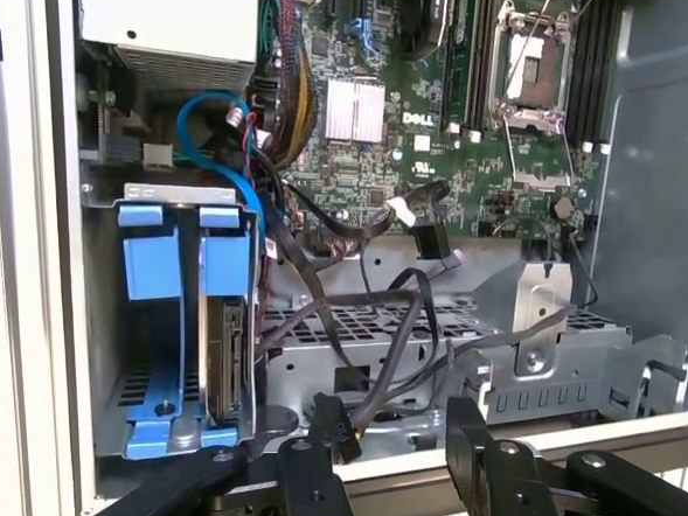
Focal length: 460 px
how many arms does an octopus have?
Eight arms

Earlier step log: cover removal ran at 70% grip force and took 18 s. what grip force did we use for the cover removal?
The cover removal used 70% grip force.

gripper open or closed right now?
Open, jaws apart

depth from camera for the disk at (226, 358)
[meters]
0.217 m.

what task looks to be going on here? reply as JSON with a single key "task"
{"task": "working on the internals of an opened computer"}

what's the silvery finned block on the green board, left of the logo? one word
Heatsink

